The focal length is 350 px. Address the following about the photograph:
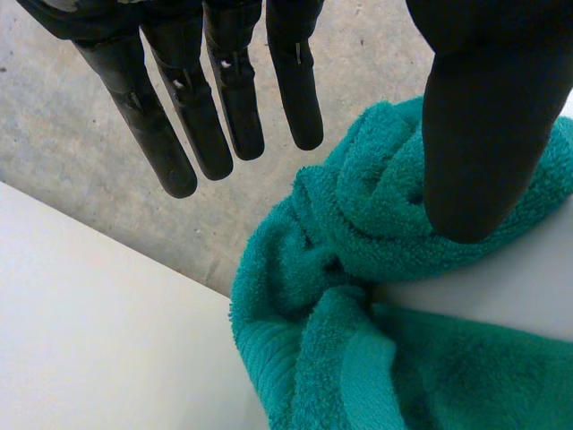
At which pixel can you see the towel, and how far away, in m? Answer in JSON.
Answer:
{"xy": [358, 313], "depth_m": 0.178}

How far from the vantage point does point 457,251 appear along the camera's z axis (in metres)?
0.143

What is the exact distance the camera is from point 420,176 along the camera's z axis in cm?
16.6

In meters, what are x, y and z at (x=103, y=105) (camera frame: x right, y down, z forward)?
(-0.225, -0.138, 0.427)

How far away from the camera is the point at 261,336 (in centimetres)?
17.3

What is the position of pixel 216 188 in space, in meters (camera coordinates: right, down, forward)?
(-0.088, -0.036, 0.436)

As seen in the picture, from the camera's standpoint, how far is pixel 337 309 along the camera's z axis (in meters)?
0.170

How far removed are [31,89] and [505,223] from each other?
1.688 feet

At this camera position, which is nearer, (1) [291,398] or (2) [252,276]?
(1) [291,398]

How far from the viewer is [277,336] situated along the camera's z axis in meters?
0.177

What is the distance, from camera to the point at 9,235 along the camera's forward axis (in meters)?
0.335

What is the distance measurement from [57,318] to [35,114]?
0.290 m

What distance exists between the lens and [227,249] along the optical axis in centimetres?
44.0

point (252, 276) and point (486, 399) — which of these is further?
point (252, 276)

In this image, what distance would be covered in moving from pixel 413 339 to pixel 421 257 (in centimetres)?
3.8

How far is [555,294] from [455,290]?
49 mm

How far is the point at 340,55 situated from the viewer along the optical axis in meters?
0.433

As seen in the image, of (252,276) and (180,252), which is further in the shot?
(180,252)
